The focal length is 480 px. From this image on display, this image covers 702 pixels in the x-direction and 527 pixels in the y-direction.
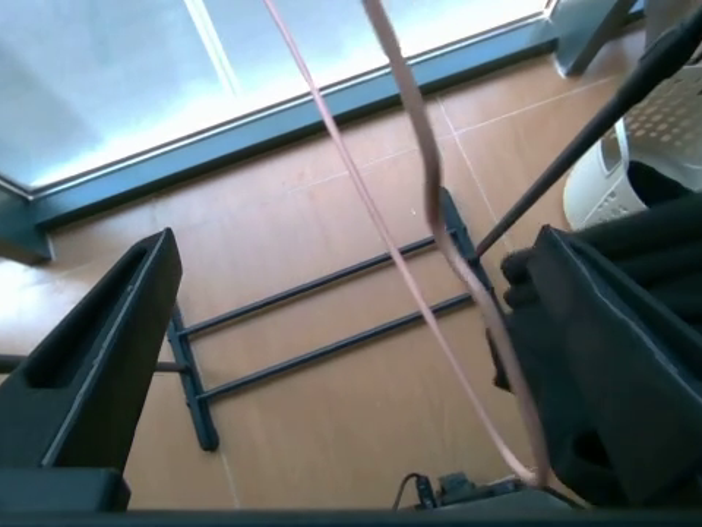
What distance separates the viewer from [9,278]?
139.9cm

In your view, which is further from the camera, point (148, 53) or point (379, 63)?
point (379, 63)

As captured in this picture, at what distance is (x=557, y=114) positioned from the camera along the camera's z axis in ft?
5.052

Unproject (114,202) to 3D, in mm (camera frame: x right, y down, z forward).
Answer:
(-733, -189, 1441)

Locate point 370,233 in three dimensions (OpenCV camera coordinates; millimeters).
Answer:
(57, -88, 1416)

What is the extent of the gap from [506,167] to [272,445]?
106.4 cm

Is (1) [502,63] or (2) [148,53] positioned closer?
(2) [148,53]

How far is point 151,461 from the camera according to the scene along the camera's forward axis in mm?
1258

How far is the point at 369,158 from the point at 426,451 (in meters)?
0.861

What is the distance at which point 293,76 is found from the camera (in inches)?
57.23

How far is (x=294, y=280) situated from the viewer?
1.383 metres

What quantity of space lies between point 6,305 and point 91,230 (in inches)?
13.15

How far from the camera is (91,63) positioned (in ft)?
3.458

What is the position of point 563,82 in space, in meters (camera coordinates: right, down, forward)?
(0.686, -0.584, 1.574)

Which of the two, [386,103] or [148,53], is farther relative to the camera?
[386,103]

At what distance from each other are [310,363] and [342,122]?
75.8cm

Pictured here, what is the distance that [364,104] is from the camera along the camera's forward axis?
149.4 centimetres

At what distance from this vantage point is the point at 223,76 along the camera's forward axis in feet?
4.381

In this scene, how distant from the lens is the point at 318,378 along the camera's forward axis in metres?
1.305

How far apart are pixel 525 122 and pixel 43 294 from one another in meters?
1.583

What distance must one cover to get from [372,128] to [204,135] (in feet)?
1.749
